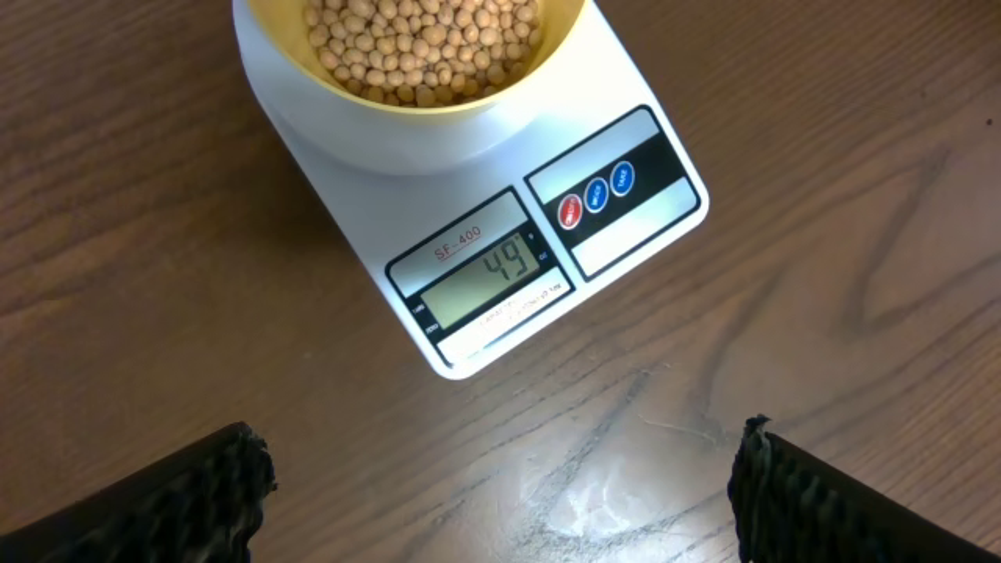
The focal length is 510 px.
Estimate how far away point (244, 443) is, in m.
0.09
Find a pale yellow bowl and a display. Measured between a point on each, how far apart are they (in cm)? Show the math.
Pale yellow bowl: pixel (287, 28), depth ≈ 17.4 cm
Display: pixel (505, 265), depth ≈ 22.7 cm
Gap across the image ≈ 11.0 cm
Depth gap = 22.7 − 17.4 = 5.3 cm
Distance = √(gap across the image² + depth gap²) = √(11.0² + 5.3²) = 12.2 cm
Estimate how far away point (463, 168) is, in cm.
22.1
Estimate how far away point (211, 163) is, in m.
0.24
